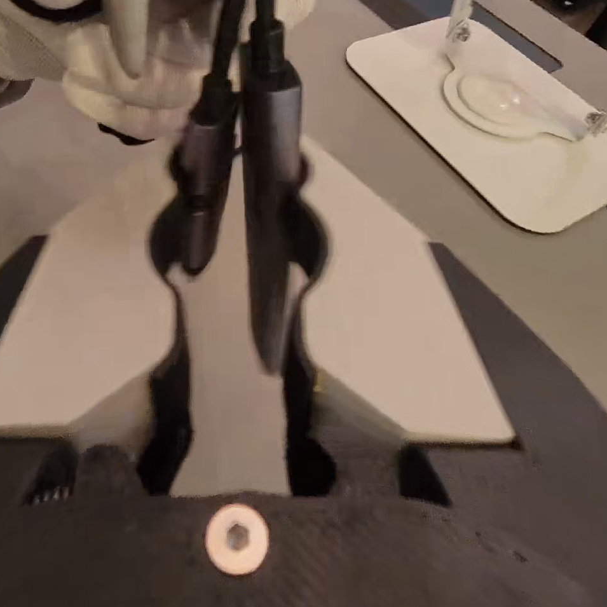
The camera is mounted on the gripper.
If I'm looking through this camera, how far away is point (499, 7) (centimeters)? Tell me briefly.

It's 50.8 centimetres away.

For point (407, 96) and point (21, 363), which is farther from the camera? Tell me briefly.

Looks like point (407, 96).

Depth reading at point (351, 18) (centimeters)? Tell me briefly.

It's 45.4 centimetres away.

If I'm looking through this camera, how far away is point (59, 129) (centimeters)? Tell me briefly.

32.5 centimetres.

